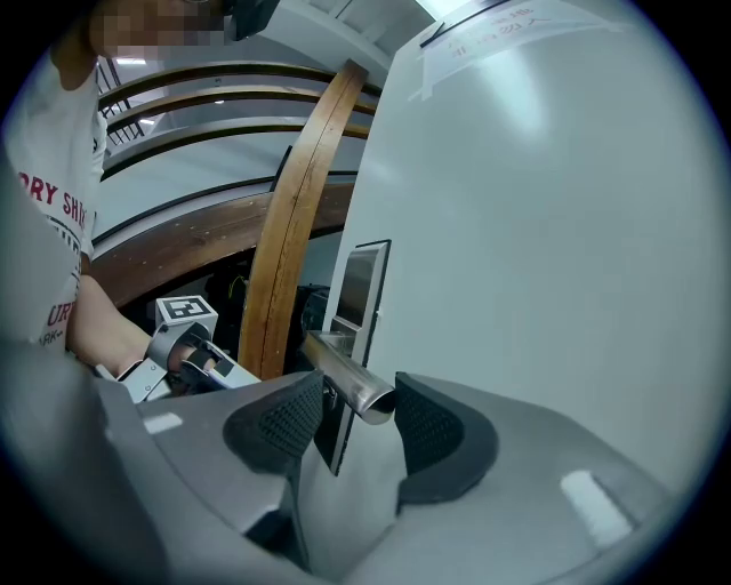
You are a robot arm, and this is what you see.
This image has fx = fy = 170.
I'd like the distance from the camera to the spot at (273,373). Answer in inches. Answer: 20.9
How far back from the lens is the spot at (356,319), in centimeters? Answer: 19.8
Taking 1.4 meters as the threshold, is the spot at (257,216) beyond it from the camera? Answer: no
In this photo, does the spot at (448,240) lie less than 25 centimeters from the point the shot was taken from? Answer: yes
